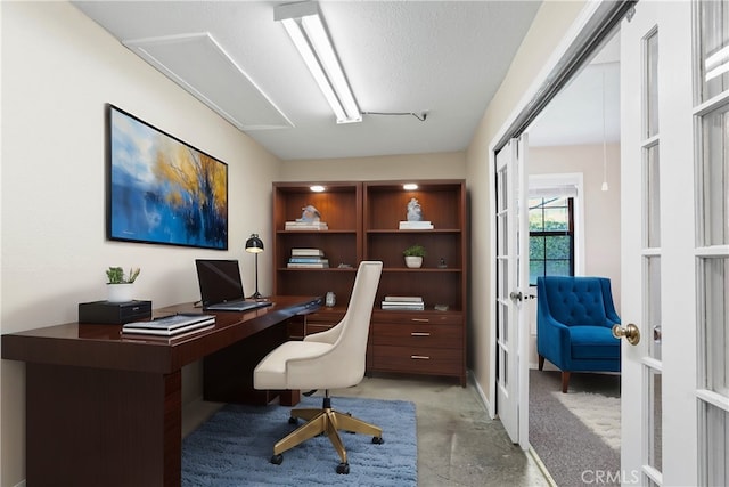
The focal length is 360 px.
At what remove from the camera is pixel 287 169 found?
4309mm

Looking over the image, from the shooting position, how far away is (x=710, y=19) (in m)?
0.79

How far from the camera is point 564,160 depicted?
391 cm

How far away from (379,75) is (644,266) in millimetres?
1857

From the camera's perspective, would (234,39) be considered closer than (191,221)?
Yes

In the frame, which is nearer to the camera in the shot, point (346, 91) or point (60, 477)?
point (60, 477)

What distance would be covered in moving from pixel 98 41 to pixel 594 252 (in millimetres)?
4455

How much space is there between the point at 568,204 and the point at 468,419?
8.94ft

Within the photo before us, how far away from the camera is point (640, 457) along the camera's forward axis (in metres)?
1.03

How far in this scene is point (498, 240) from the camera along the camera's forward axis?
2.70m

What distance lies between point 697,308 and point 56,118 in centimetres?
245

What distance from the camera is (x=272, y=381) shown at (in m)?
1.99

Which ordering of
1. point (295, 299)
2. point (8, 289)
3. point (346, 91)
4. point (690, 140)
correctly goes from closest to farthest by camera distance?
point (690, 140) → point (8, 289) → point (346, 91) → point (295, 299)

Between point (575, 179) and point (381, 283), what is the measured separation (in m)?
2.38

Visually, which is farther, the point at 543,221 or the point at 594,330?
the point at 543,221

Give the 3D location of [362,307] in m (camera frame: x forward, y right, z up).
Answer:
(2.04, -0.01, -0.36)

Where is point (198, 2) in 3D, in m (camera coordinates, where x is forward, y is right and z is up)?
(1.70, -0.78, 1.13)

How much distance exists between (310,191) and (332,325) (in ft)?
5.00

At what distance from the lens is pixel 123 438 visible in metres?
1.44

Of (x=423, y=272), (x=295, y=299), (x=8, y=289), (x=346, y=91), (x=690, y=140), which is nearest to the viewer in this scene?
(x=690, y=140)

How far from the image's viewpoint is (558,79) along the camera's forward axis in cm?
164

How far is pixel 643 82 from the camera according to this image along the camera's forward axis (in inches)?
40.9

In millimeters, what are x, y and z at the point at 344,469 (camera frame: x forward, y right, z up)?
(1913, -106, -1197)
